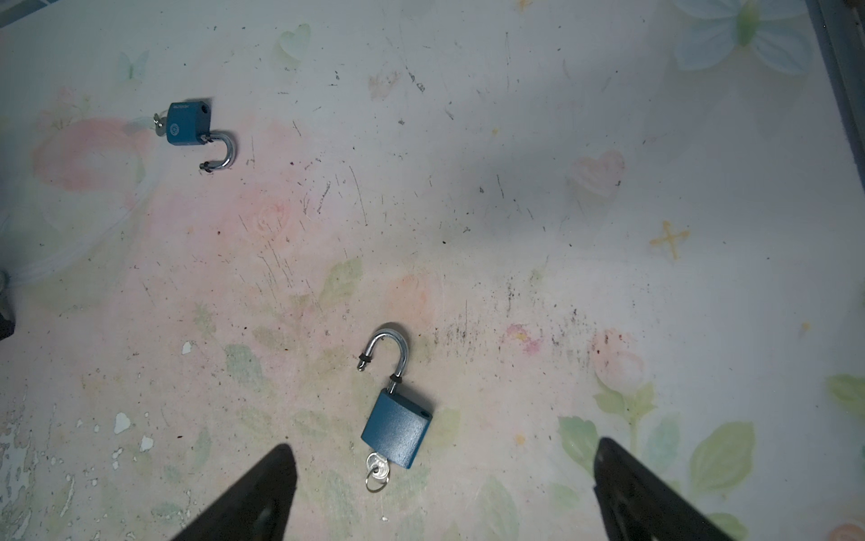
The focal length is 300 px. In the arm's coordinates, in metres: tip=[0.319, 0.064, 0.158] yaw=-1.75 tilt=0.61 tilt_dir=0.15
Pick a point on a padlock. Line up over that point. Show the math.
Padlock: at (394, 431)
Where the gripper would land: (478, 372)
Gap right in the image ≈ -0.061 m
Gap up in the image ≈ -0.039 m
Image right, in the arm's axes = (cos(yaw), sin(yaw)) = (cos(-1.75), sin(-1.75)) = (-0.178, -0.984)
Image up, in the arm's axes = (-sin(yaw), cos(yaw)) = (0.984, -0.178)
Move = gap right × image right + gap up × image up = -0.061 × (-0.178, -0.984) + (-0.039) × (0.984, -0.178) = (-0.028, 0.067) m
New position = tip + move = (0.319, 0.064) + (-0.028, 0.067) = (0.291, 0.131) m
Distance to move = √((-0.028)² + 0.067²) = 0.073 m
Lined up before moving (within 0.02 m)? 0.073 ≥ 0.02, so no
